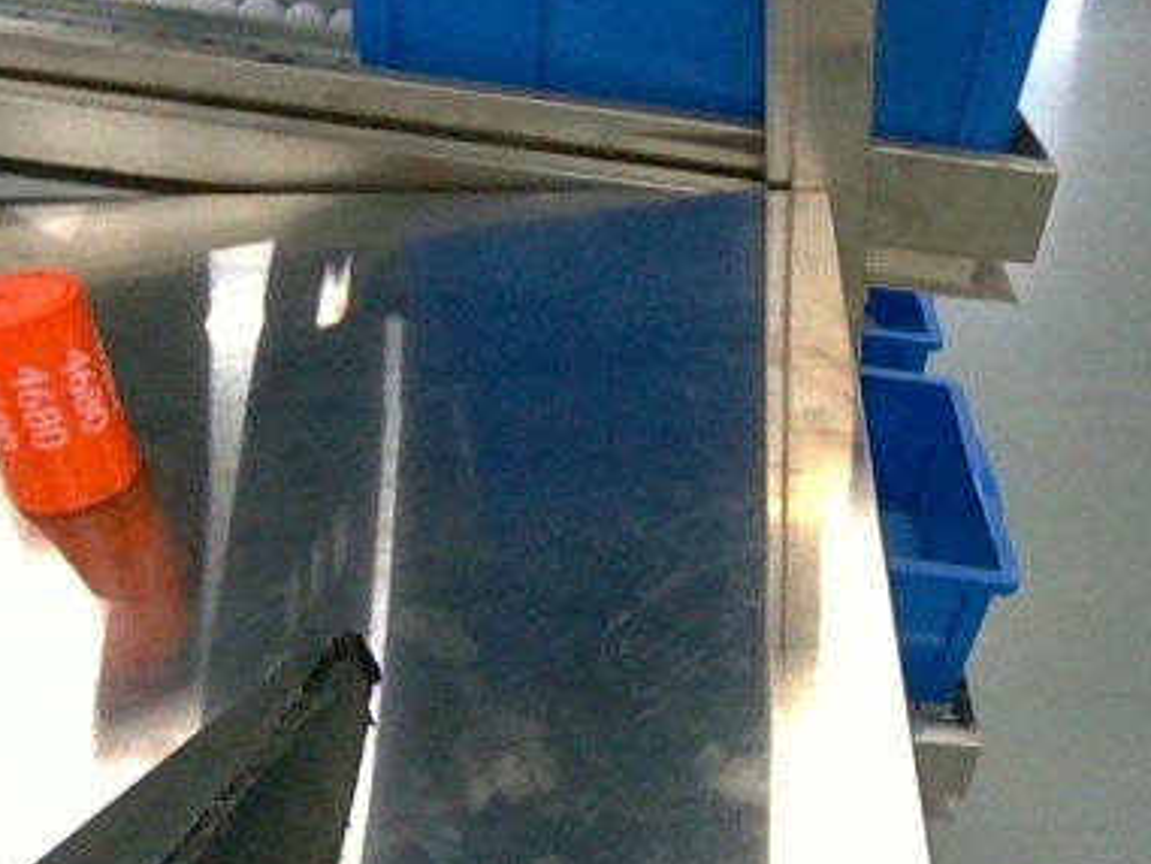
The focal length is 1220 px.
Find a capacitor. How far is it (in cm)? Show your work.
Position in the image: (40, 400)
Endpoints: (3, 275), (81, 510)
Span in the image = √((81 - 3)² + (510 - 275)²) = 248 px
Real span ≈ 9.3 cm
Distance from the camera = focal length · real span / span in the image = 1220 · 9.3 / 248 = 45.8 cm
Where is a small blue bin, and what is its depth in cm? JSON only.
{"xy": [931, 509], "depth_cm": 131.4}
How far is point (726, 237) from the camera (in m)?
0.703
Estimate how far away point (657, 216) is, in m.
0.725
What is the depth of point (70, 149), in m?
0.761
